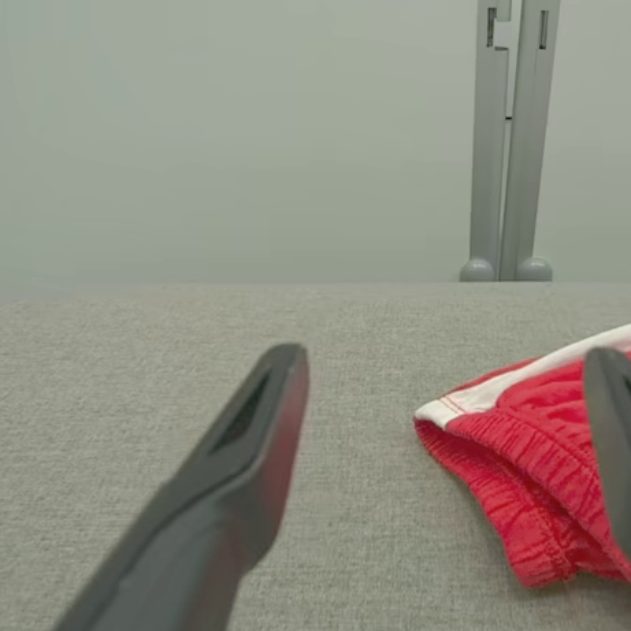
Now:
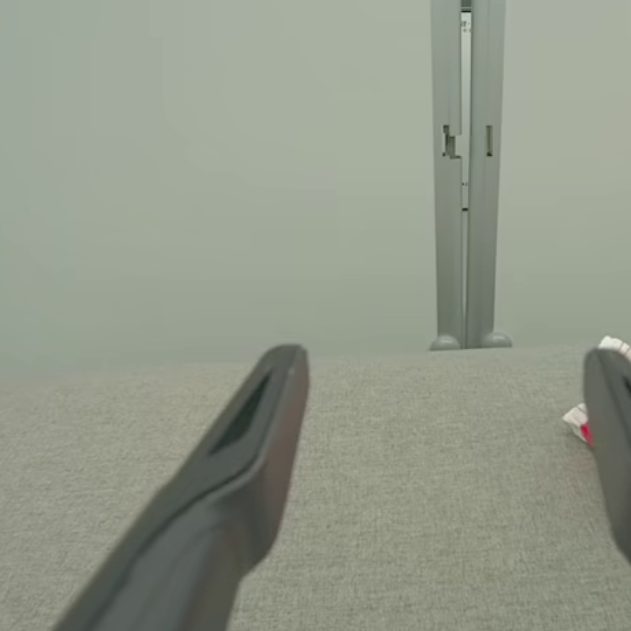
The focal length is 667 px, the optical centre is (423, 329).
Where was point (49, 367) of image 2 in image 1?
[37, 275]
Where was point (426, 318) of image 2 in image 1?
[457, 238]
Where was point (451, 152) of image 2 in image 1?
[496, 42]
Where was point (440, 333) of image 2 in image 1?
[471, 256]
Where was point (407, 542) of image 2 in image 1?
[433, 554]
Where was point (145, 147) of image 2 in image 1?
[138, 22]
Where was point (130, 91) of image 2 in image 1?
out of view
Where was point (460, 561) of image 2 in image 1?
[504, 588]
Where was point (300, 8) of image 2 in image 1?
out of view
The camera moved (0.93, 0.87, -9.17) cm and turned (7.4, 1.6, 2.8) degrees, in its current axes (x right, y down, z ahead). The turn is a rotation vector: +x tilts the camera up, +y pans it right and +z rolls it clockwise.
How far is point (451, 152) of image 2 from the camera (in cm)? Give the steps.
In image 1: (496, 42)
Lens distortion: small
Without the rotation = (496, 42) rotated by (-7.4, -1.6, -2.8) degrees = (463, 137)
Disparity in y = 137 − 152 = -15 px
Pixels from centre = 137 − 329 = -192 px
Depth = (focal length × move down − pixels from centre × move ahead) / disparity = (667 × 0.87 − (-192) × (-9.17)) / (-15) = (580.29 − 1760.64) / (-15) = -1180.35 / (-15) = 78.7 cm
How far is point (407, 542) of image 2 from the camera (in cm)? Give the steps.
In image 1: (433, 554)
Lens distortion: small
Without the rotation = (433, 554) rotated by (-7.4, -1.6, -2.8) degrees = (428, 654)
Disparity in y = 654 − 542 = 112 px
Pixels from centre = 654 − 329 = 325 px
Depth = (focal length × move down − pixels from centre × move ahead) / disparity = (667 × 0.87 − 325 × (-9.17)) / 112 = (580.29 − (-2980.25)) / 112 = 3560.54 / 112 = 31.8 cm
